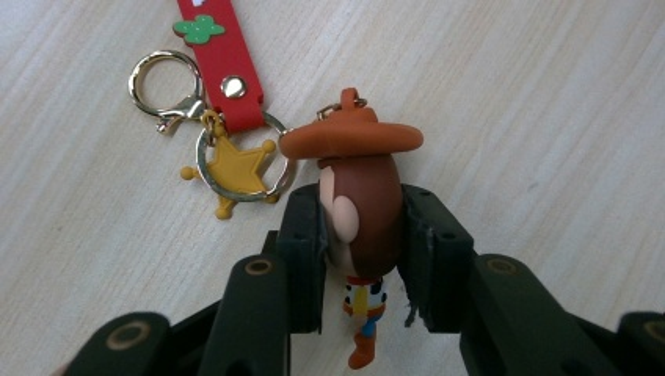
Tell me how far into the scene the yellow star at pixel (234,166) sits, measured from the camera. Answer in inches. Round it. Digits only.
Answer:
4
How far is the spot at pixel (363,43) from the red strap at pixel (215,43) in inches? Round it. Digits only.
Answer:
2
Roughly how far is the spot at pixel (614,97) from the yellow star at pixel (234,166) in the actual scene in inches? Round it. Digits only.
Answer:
5
